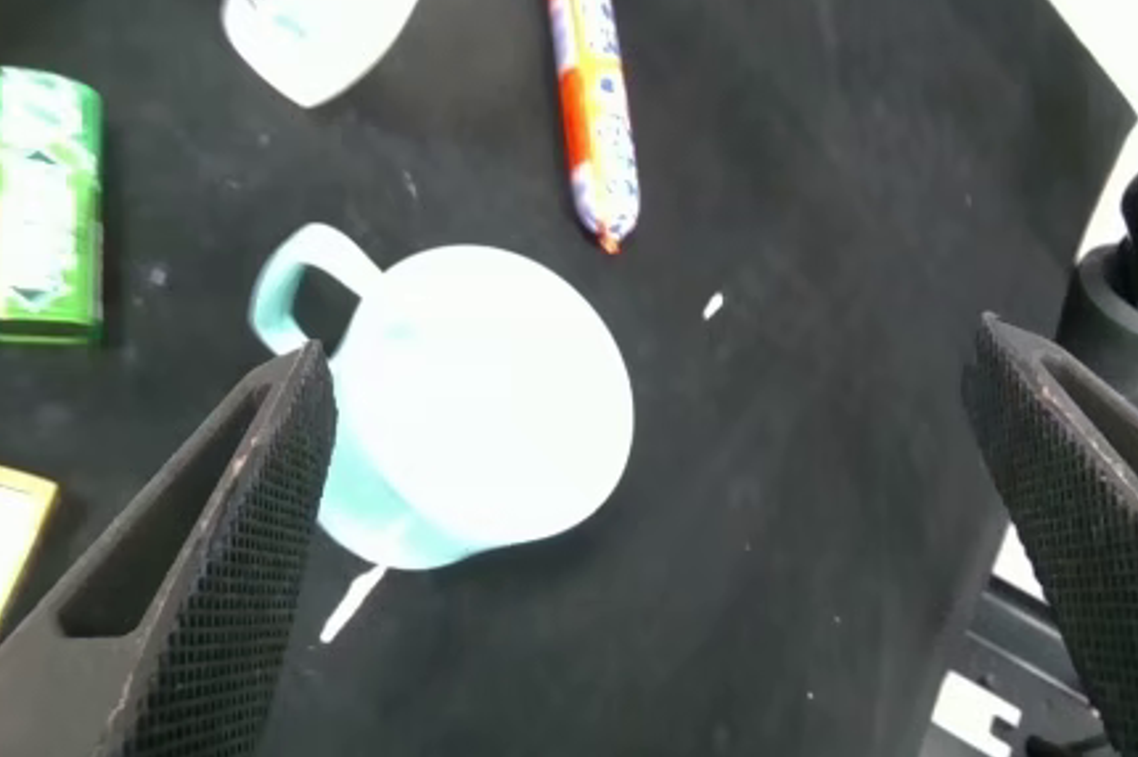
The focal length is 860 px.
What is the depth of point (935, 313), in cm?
47.1
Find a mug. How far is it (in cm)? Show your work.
Location: (477, 432)
Endpoints: (409, 258), (509, 545)
Apparent size = sqrt((509 - 409)^2 + (545 - 258)^2) = 304 px
True size ≈ 7.6 cm
Depth = focal length * true size / apparent size = 860 * 7.6 / 304 = 21.5 cm
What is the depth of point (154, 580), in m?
0.082
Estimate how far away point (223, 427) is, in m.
0.098
